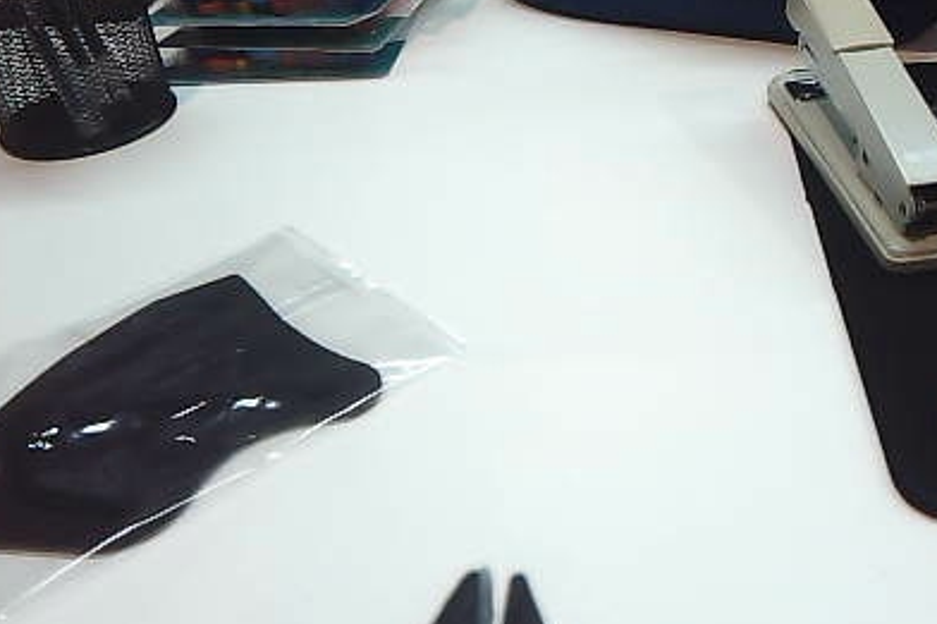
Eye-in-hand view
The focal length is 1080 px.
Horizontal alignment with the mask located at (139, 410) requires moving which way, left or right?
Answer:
left
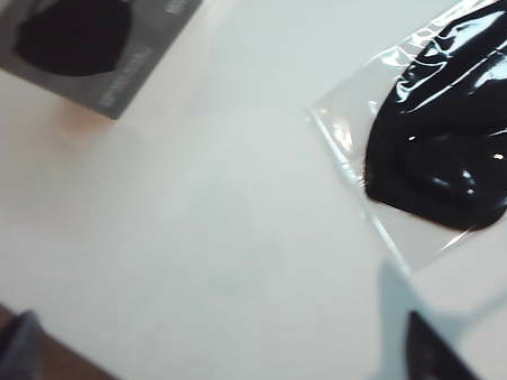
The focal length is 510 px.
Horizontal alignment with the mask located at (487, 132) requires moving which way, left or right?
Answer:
right
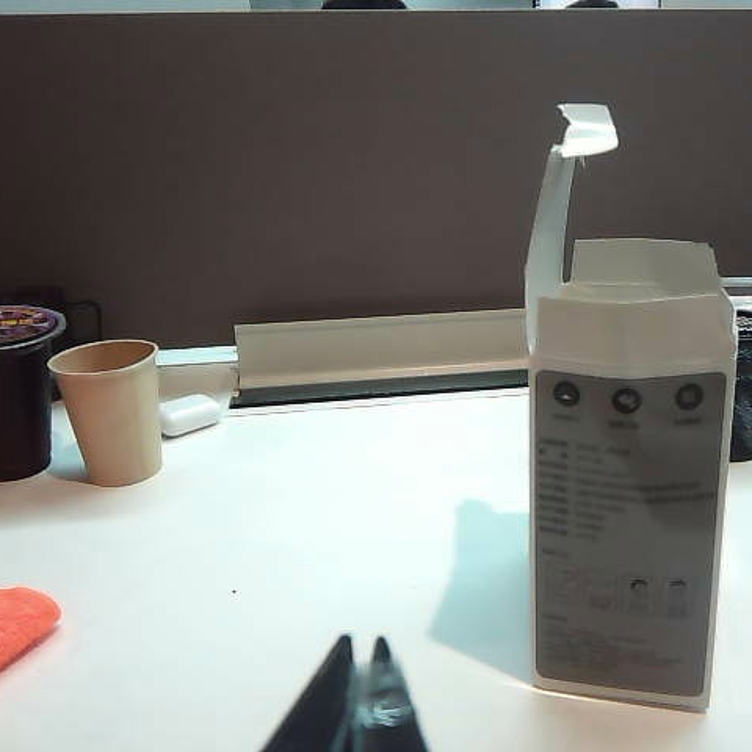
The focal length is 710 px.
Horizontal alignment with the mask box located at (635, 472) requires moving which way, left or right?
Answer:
right
